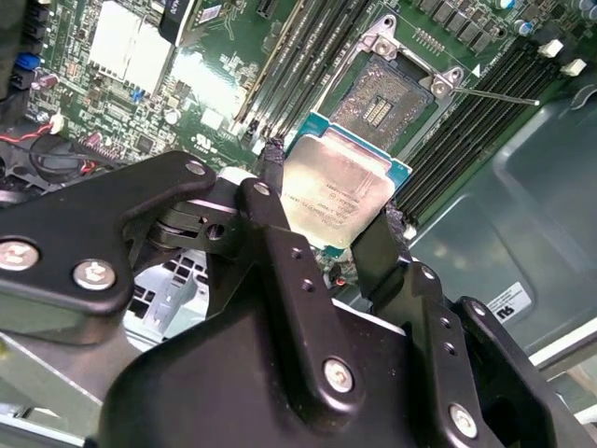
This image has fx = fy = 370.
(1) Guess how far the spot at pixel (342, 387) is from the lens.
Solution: approximately 6.0 centimetres
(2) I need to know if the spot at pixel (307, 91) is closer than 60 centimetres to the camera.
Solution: yes
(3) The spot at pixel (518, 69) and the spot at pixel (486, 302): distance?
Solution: approximately 14.7 centimetres
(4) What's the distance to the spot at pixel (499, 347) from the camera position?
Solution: approximately 9.8 centimetres
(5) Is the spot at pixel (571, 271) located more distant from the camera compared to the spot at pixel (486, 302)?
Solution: no
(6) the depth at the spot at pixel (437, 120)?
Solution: approximately 25.5 centimetres
